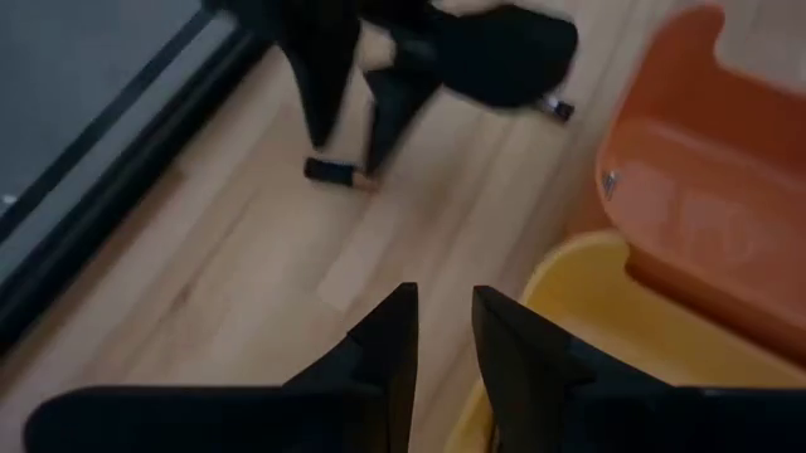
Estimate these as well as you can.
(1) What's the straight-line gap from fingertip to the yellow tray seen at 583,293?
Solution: approximately 136 mm
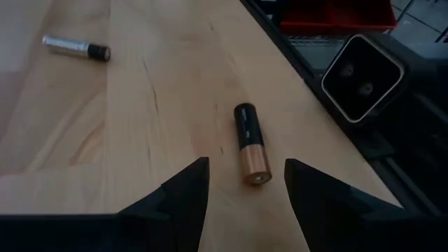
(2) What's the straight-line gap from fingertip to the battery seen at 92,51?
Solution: approximately 137 mm
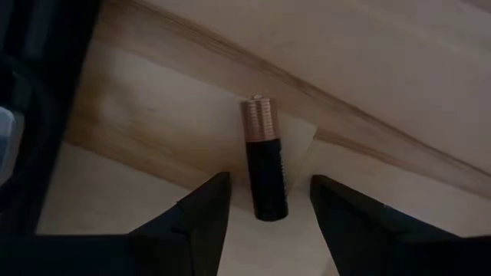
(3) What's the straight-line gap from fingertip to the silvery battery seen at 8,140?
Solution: approximately 99 mm
